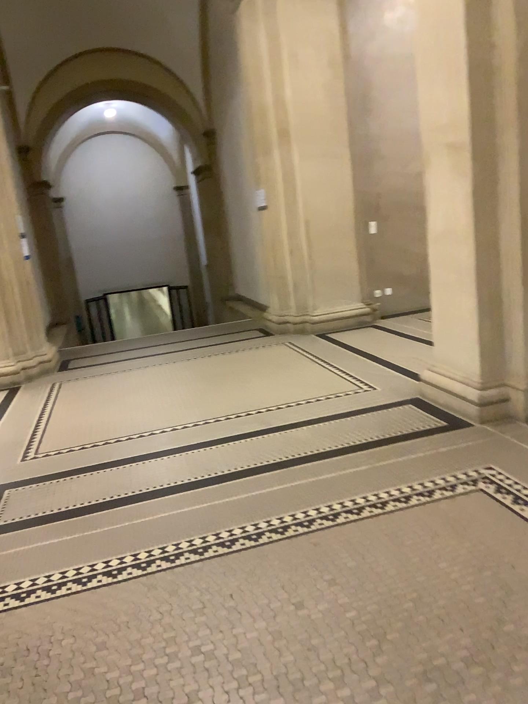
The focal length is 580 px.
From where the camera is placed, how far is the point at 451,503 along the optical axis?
273 cm

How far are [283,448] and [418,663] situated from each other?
1.93m

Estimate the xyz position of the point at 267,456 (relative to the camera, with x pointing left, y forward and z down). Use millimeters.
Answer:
(-24, 3574, 689)

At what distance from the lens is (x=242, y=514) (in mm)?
2875

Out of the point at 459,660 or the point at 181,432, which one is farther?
the point at 181,432

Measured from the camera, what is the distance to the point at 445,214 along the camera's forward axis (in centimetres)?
372

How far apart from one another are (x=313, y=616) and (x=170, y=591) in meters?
0.60

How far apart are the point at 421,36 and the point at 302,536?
3.04 m

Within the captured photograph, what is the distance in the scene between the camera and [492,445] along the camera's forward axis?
10.8 feet

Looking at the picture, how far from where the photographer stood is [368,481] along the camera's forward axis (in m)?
3.06

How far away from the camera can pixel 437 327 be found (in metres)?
4.06

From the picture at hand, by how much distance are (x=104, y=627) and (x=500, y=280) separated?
2.84 metres

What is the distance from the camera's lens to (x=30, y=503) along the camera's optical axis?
10.7 ft

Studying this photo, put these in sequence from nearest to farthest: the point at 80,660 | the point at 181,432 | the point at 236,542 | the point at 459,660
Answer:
the point at 459,660 < the point at 80,660 < the point at 236,542 < the point at 181,432

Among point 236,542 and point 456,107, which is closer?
point 236,542

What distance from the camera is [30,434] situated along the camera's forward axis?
4.40 meters

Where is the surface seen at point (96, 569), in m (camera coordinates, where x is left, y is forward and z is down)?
(0.72, 2.53, 0.98)

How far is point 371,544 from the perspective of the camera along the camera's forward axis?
8.09 ft

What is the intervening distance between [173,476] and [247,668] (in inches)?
66.2

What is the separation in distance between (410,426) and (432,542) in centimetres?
134

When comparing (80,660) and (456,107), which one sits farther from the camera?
(456,107)

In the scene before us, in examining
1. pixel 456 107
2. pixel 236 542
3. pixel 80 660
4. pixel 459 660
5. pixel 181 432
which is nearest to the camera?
pixel 459 660

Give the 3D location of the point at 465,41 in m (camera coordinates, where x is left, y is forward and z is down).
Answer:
(-1.15, 3.31, -1.72)
